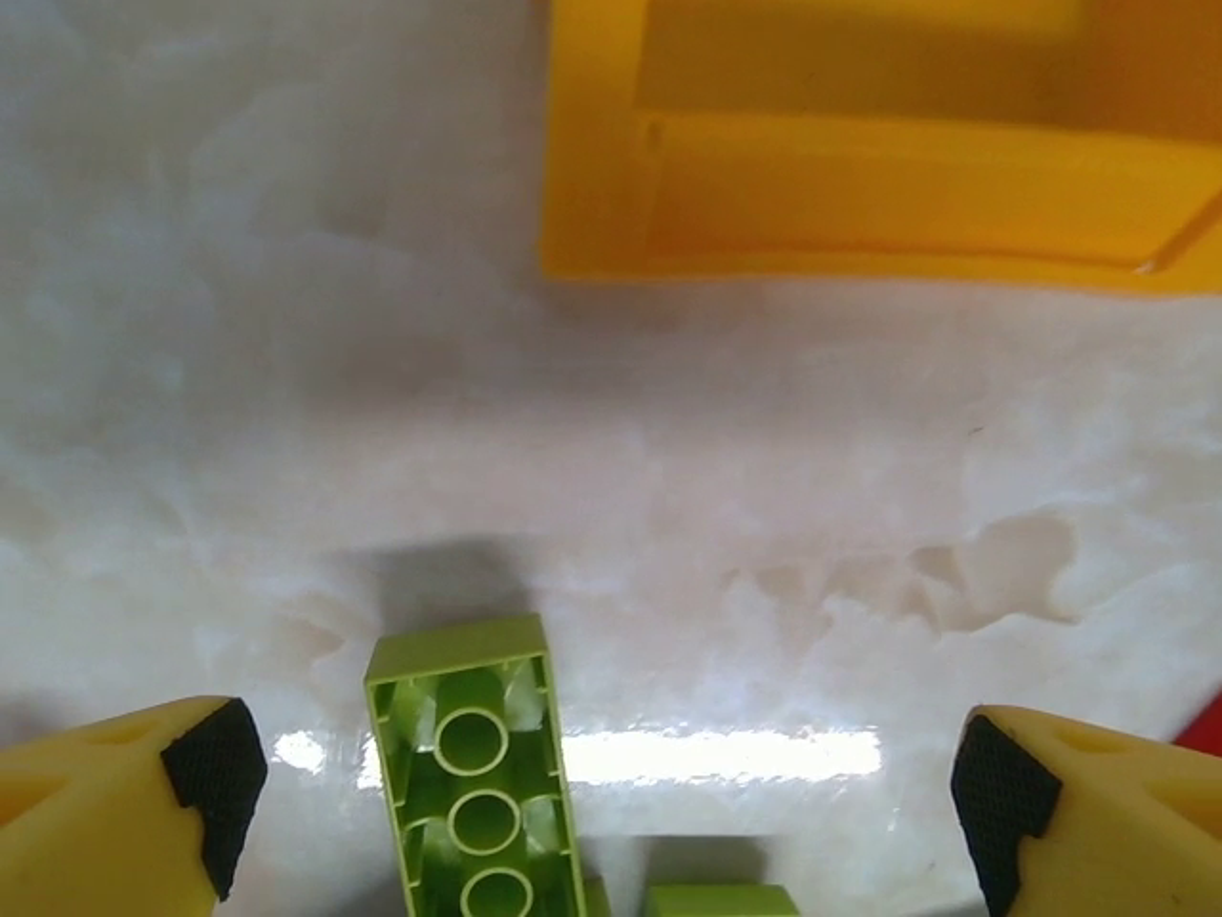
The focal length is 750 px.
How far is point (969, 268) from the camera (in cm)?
12.3
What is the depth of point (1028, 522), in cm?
16.7
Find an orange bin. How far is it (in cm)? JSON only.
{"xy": [1033, 142], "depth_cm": 10.7}
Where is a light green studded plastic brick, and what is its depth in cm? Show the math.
Position in the image: (461, 696)
Endpoints: (387, 791), (562, 764)
Size in the image = √((562 - 387)² + (791 - 764)²) = 177 px
Actual size ≈ 3.1 cm
Depth = focal length × actual size / size in the image = 750 × 3.1 / 177 = 13.1 cm
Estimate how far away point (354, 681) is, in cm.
14.9
